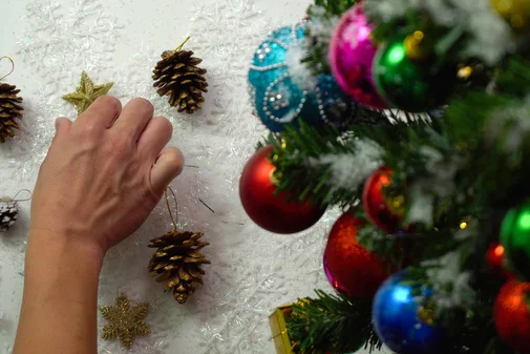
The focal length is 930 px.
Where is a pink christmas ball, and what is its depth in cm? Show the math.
Pixel: (355, 58)
Edges: (347, 11), (362, 103)
Size in pixels = √((362 - 347)² + (103 - 11)²) = 93 px
Real size ≈ 5.9 cm
Distance from the camera = focal length · real size / size in pixels = 930 · 5.9 / 93 = 59.0 cm
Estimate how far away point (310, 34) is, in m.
0.633
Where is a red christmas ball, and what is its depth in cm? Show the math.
Pixel: (270, 202)
Edges: (245, 165), (300, 230)
Size in pixels = √((300 - 245)² + (230 - 165)²) = 85 px
Real size ≈ 6.0 cm
Distance from the camera = focal length · real size / size in pixels = 930 · 6.0 / 85 = 65.6 cm
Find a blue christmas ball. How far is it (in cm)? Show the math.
Pixel: (294, 85)
Edges: (258, 46), (337, 126)
Size in pixels = √((337 - 258)² + (126 - 46)²) = 112 px
Real size ≈ 7.8 cm
Distance from the camera = focal length · real size / size in pixels = 930 · 7.8 / 112 = 64.8 cm
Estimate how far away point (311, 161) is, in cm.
61.2
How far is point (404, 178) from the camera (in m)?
0.558
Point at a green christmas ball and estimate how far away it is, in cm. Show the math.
Pixel: (411, 74)
Edges: (381, 45), (442, 103)
Size in pixels = √((442 - 381)² + (103 - 45)²) = 84 px
Real size ≈ 5.0 cm
Distance from the camera = focal length · real size / size in pixels = 930 · 5.0 / 84 = 55.4 cm
